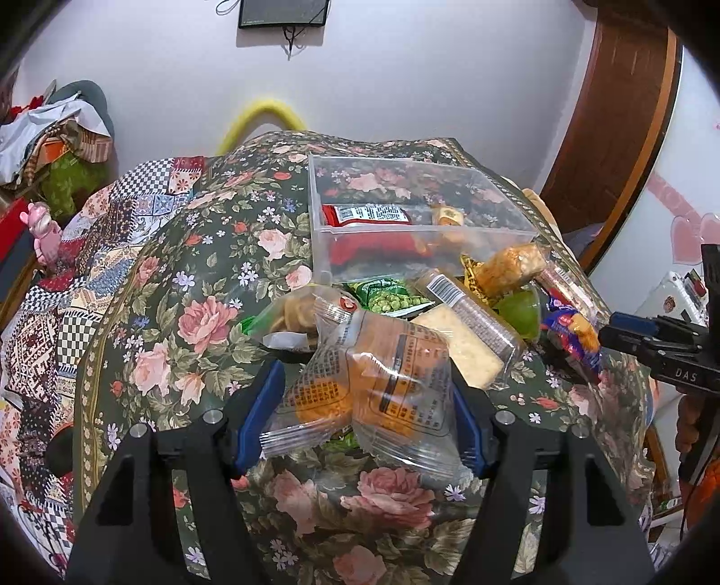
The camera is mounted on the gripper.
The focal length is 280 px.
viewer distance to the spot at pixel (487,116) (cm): 139
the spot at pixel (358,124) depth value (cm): 130
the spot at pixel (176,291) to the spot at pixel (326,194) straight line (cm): 23
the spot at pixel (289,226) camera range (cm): 34
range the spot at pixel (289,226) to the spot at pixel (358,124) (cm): 127
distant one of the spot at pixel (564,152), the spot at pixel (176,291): spot at pixel (564,152)
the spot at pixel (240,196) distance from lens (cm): 34
